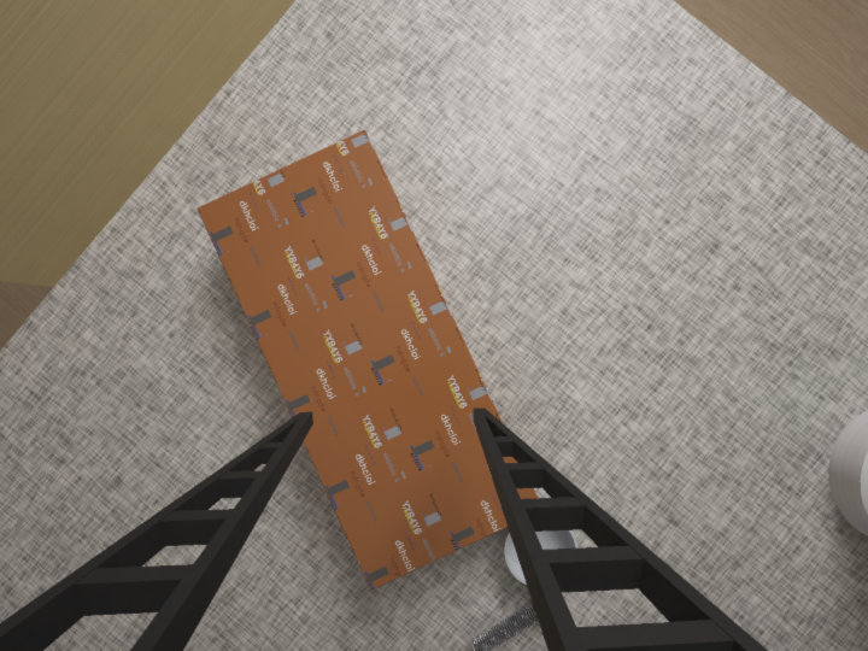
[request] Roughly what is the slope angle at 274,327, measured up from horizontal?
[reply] About 0 degrees
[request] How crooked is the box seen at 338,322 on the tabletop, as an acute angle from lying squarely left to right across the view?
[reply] About 65 degrees
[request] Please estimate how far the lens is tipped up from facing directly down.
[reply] About 1 degree
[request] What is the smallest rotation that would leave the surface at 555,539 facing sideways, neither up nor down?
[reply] About 90 degrees
